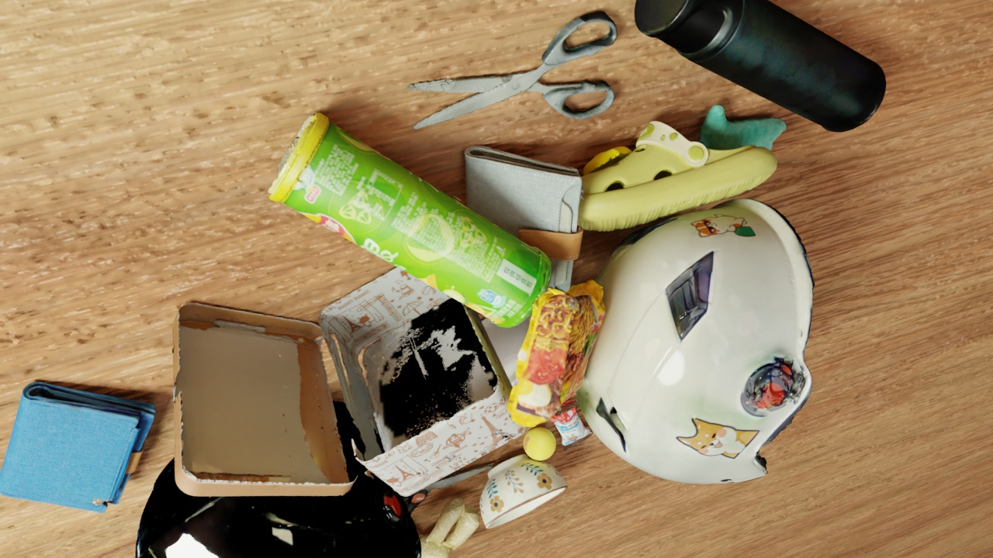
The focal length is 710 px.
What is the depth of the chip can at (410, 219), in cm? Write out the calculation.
Opposite edges: (286, 151), (535, 299)
Real span parallel to the image plane ~ 22.1 cm
Span in the image = sqrt((535 - 286)**2 + (299 - 151)**2) = 290 px
Depth = focal length * real span / span in the image = 710 * 22.1 / 290 = 54.1 cm
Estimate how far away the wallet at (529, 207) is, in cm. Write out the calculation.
Opposite edges: (466, 149), (567, 289)
Real span parallel to the image plane ~ 14.8 cm
Span in the image = sqrt((567 - 466)**2 + (289 - 149)**2) = 173 px
Depth = focal length * real span / span in the image = 710 * 14.8 / 173 = 60.7 cm
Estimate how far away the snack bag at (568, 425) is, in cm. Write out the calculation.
Opposite edges: (564, 405), (581, 440)
Real span parallel to the image plane ~ 4.9 cm
Span in the image = sqrt((581 - 564)**2 + (440 - 405)**2) = 39 px
Depth = focal length * real span / span in the image = 710 * 4.9 / 39 = 89.2 cm
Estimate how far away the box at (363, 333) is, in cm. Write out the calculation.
Opposite edges: (175, 440), (524, 429)
Real span parallel to the image plane ~ 29.1 cm
Span in the image = sqrt((524 - 175)**2 + (440 - 429)**2) = 349 px
Depth = focal length * real span / span in the image = 710 * 29.1 / 349 = 59.2 cm
